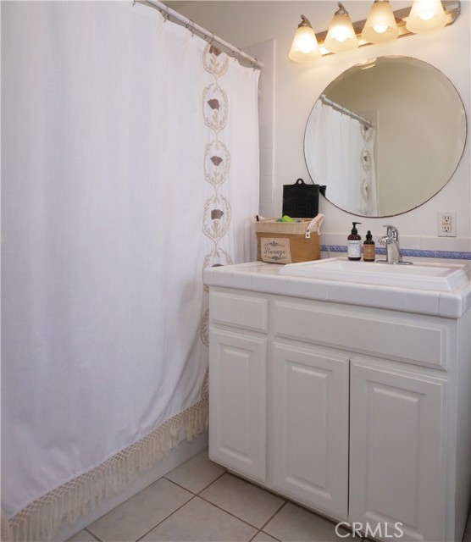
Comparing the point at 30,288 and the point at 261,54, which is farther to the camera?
the point at 261,54

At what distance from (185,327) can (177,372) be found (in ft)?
0.63

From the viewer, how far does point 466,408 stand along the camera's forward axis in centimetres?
138

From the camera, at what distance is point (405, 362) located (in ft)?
4.20

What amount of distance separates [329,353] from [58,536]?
111 centimetres

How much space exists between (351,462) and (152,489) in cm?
85

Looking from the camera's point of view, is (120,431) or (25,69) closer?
(25,69)

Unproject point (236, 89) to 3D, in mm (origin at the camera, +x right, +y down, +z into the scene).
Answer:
(6, -886, 2066)

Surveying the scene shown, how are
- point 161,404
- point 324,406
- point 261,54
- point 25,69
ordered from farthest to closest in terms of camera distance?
point 261,54 > point 161,404 > point 324,406 > point 25,69

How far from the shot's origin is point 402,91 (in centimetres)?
180

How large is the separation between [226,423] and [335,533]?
1.80ft

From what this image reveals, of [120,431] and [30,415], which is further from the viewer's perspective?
[120,431]

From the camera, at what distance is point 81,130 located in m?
1.37

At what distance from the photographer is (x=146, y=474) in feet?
5.78

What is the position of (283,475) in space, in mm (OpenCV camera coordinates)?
(178, 759, 1572)

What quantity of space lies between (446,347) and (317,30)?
1615 mm

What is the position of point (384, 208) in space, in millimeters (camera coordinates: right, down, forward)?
(661, -277, 1884)

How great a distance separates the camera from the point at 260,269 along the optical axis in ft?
5.73

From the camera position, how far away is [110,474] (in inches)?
61.2

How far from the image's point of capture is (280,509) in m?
1.63

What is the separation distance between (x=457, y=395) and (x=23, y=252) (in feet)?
4.38

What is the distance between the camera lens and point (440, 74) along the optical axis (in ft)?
5.62

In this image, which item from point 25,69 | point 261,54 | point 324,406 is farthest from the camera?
point 261,54
